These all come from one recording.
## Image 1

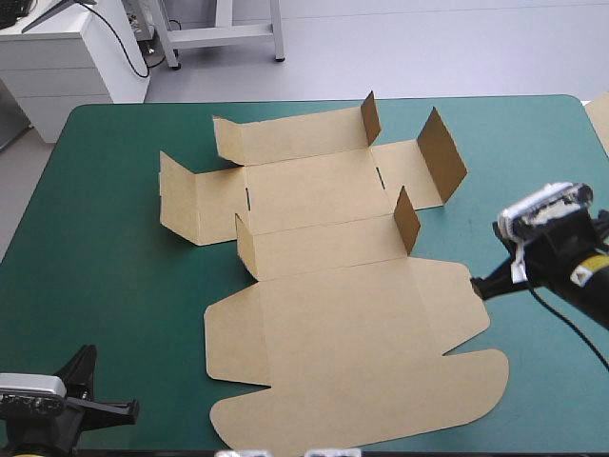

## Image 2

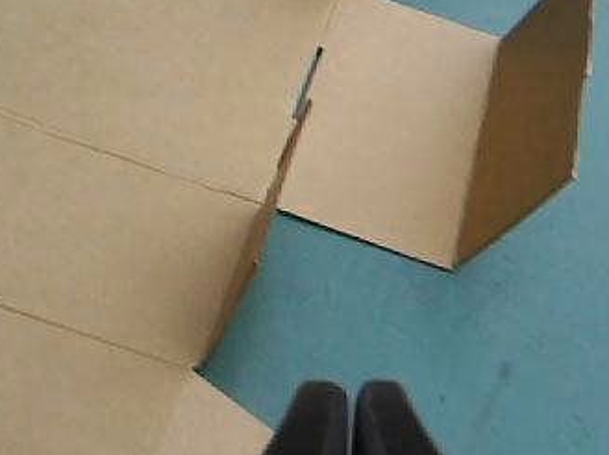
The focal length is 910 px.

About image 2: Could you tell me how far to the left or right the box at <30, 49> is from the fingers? Should be 16.9 centimeters to the left.
